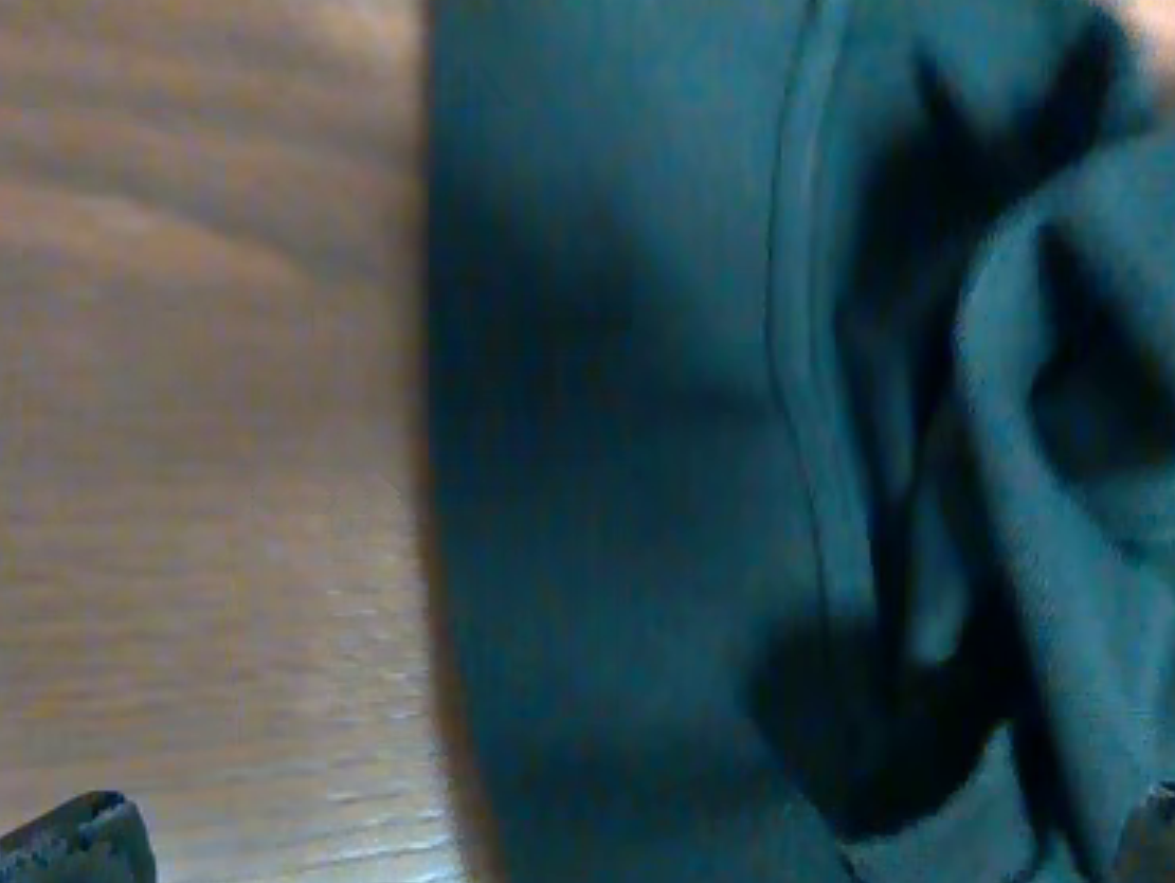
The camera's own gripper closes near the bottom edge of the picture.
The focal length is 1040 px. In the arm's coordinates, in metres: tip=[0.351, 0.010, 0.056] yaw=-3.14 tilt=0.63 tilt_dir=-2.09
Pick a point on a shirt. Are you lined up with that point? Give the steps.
Shirt: pixel (890, 478)
Going straight down, the gripper lands at: (484, 730)
Error right in the image ≈ 0.063 m
Error up in the image ≈ 0.040 m
Image right, in the arm's axes = (cos(yaw), sin(yaw)) = (cos(-3.14), sin(-3.14)) = (-1.000, -0.002)
Image up, in the arm's axes = (-sin(yaw), cos(yaw)) = (0.002, -1.000)
Move = error right × image right + error up × image up = 0.063 × (-1.000, -0.002) + 0.040 × (0.002, -1.000) = (-0.063, -0.040) m
Goal = tip + move = (0.351, 0.010) + (-0.063, -0.040) = (0.288, -0.030) m
Length of the move = √((-0.063)² + (-0.040)²) = 0.075 m
Lined up (within 0.02 m)? 0.075 ≥ 0.02, so no
